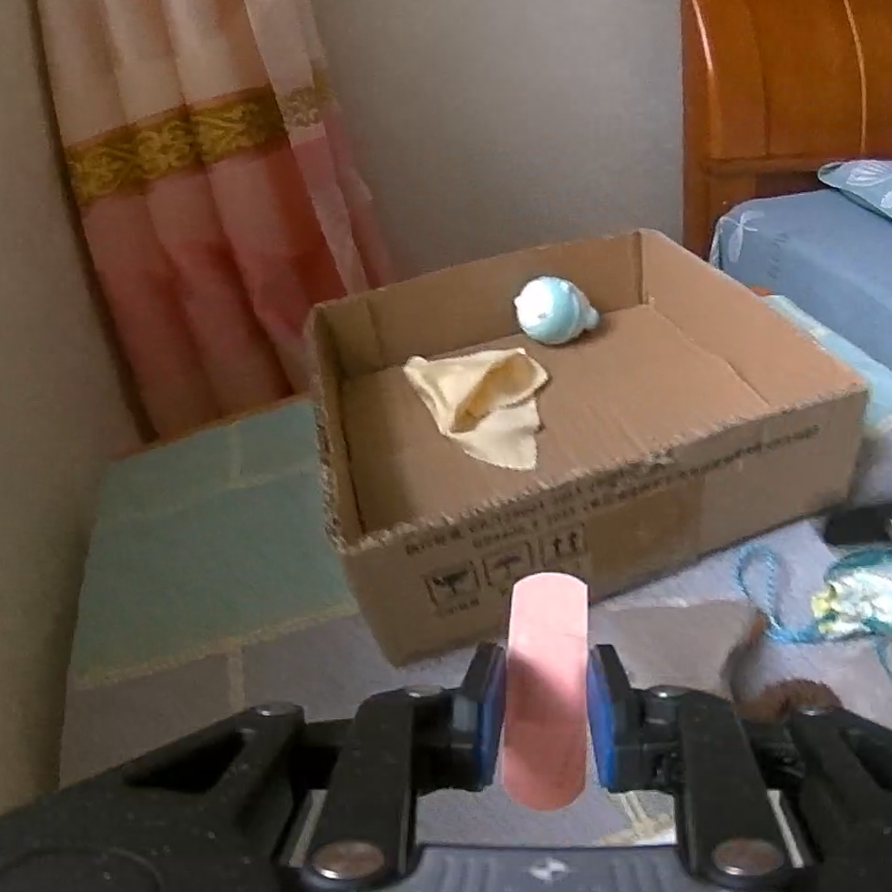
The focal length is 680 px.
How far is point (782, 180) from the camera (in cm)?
108.5
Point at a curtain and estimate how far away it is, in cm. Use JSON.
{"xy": [191, 142], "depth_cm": 54.2}
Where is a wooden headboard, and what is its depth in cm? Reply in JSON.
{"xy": [856, 42], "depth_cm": 99.1}
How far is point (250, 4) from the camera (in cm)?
49.5
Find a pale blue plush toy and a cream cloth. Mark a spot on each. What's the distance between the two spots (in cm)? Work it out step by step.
Pale blue plush toy: pixel (553, 310), depth ≈ 44.3 cm
Cream cloth: pixel (485, 399), depth ≈ 40.1 cm
Difference across the image ≈ 7.9 cm
Depth difference = 44.3 − 40.1 = 4.2 cm
Total distance = √(difference across the image² + depth difference²) = √(7.9² + 4.2²) = 8.9 cm
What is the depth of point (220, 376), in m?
0.671
